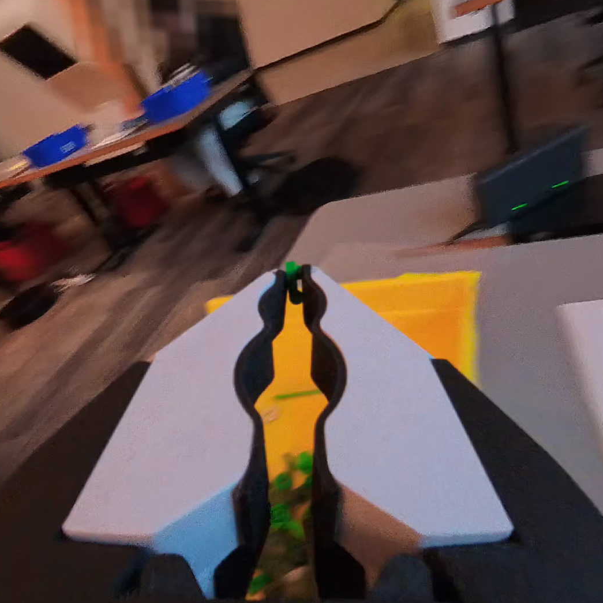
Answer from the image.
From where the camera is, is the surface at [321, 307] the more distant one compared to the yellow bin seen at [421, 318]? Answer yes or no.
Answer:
no
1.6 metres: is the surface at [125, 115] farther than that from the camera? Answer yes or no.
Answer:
yes
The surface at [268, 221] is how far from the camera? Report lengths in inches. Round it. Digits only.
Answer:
103
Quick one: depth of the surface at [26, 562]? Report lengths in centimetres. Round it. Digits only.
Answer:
6
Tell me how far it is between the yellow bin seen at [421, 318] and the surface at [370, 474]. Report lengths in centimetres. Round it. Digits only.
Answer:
26
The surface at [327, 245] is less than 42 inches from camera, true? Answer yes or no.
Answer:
yes
